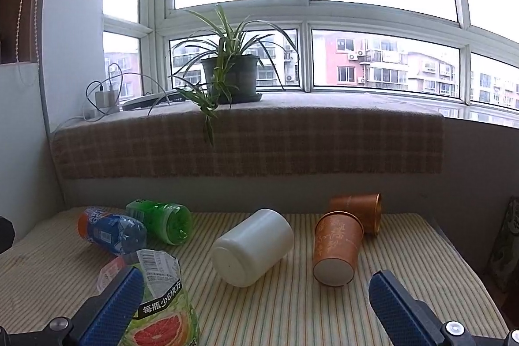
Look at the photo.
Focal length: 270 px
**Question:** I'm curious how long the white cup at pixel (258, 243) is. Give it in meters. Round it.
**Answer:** 0.11 m

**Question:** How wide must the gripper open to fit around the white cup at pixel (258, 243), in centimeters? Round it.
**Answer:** 7 cm

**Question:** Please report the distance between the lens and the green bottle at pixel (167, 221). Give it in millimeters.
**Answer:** 396 mm

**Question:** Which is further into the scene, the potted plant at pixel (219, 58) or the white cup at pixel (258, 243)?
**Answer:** The potted plant

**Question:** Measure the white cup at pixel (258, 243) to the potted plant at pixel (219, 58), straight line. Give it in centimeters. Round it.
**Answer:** 37 cm

